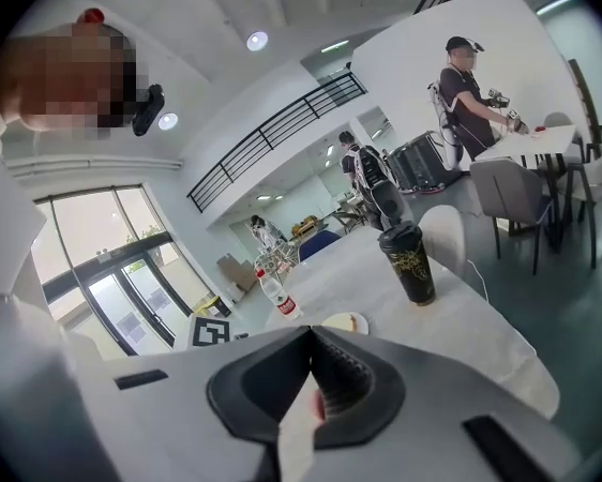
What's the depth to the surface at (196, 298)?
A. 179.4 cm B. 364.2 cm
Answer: B
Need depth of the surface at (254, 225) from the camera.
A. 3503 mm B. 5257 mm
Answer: A
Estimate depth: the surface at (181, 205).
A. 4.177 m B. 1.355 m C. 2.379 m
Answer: A
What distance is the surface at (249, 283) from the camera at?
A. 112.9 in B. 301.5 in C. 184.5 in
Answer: C
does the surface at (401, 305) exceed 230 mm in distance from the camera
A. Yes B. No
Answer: A
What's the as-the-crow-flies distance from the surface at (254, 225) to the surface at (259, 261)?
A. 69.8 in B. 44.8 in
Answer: B
